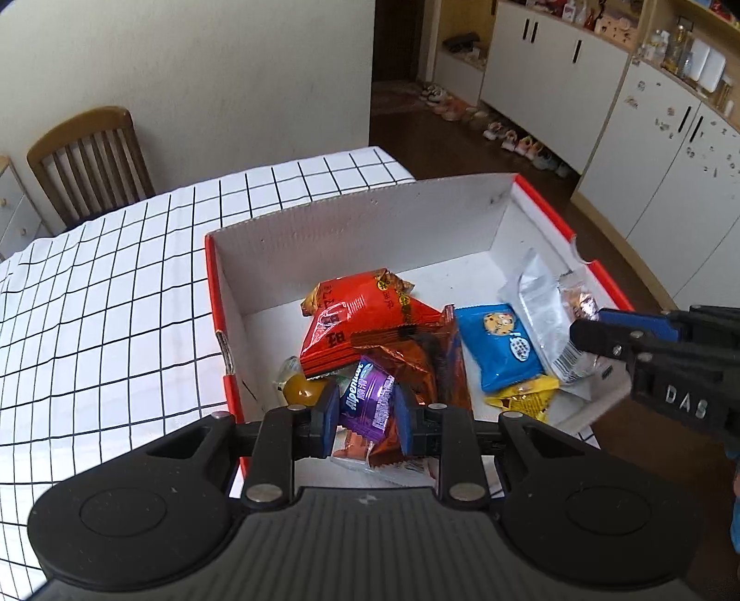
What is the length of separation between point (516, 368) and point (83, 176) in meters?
1.206

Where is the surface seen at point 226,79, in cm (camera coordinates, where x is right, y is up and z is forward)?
(-40.3, 66.4, 78.2)

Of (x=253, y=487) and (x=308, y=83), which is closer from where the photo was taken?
(x=253, y=487)

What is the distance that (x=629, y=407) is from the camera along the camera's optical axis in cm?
92.7

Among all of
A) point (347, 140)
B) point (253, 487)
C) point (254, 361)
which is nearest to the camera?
point (253, 487)

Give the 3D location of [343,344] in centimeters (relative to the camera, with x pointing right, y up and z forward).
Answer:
(-1.5, -2.3, 22.5)

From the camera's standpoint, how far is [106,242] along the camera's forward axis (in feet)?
1.156

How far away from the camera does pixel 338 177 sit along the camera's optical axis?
421 mm

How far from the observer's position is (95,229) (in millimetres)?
366

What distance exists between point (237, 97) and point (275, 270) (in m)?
0.889

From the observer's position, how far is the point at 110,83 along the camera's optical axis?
1.989ft

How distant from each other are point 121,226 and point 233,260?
26.8 cm

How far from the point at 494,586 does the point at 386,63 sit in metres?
2.935

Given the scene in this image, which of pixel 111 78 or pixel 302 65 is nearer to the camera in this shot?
pixel 111 78

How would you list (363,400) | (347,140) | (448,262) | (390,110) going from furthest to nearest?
(390,110), (347,140), (448,262), (363,400)

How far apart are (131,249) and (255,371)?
0.243 meters

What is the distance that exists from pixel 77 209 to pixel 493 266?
1.211 m

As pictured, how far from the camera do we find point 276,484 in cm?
6.3

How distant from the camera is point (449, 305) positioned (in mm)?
233

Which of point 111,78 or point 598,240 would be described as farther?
point 598,240

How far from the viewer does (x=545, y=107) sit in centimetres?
148.6

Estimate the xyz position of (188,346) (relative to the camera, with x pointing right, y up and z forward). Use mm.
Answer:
(-160, -34, 281)

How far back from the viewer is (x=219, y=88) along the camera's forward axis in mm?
796
